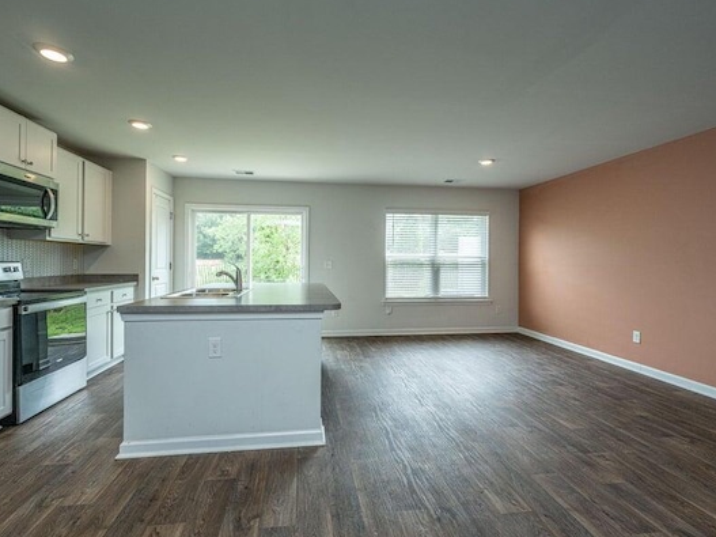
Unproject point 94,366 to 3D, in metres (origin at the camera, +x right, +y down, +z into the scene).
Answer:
(-2.59, 0.95, 3.57)

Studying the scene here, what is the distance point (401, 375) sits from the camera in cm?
383

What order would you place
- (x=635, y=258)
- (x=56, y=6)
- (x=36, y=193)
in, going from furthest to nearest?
(x=635, y=258), (x=36, y=193), (x=56, y=6)

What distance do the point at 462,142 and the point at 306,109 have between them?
5.42 feet

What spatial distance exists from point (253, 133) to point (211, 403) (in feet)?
7.80

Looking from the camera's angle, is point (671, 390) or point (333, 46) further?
point (671, 390)

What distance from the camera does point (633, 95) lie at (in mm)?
2648

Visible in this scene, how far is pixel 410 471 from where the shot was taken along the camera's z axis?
7.01 feet

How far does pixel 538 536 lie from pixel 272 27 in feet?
8.84

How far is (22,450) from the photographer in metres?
2.26

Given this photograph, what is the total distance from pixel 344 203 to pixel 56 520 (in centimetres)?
469

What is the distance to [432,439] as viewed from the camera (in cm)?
250

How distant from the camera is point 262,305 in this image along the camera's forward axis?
2256 millimetres

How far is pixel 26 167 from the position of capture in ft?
9.50

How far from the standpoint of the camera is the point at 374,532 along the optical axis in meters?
1.66

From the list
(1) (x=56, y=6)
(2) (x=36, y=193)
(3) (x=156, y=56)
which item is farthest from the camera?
(2) (x=36, y=193)

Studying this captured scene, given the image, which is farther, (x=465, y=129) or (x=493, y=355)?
(x=493, y=355)

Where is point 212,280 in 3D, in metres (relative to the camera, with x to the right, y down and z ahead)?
(-2.15, 0.17, 5.38)

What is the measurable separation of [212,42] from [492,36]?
1495 mm

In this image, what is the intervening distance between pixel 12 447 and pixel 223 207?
145 inches

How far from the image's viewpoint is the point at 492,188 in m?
6.02

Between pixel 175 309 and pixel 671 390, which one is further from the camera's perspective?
pixel 671 390

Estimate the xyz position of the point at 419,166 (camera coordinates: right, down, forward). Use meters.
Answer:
(0.75, -1.28, 4.63)
